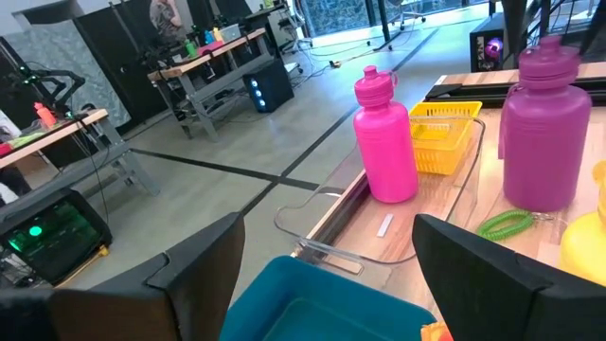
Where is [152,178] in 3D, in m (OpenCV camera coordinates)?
(-1.617, 0.056, 3.245)

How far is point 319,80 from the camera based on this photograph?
415.5 centimetres

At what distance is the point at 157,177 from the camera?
3232mm

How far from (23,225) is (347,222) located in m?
2.538

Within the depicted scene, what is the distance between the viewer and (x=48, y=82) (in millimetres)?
2890

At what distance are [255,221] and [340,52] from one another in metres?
3.771

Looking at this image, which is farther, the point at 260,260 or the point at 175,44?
the point at 175,44

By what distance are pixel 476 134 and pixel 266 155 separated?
7.748ft

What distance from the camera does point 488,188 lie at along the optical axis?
16.76 inches

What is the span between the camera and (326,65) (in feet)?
15.171

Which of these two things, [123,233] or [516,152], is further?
[123,233]

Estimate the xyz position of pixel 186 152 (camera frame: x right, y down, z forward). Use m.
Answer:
(-1.397, -0.250, 3.594)

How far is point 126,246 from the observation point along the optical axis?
2284mm

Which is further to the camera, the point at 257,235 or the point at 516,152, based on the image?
the point at 257,235

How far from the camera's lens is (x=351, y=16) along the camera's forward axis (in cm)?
511.3

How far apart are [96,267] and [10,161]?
911 mm

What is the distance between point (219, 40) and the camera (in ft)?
11.354
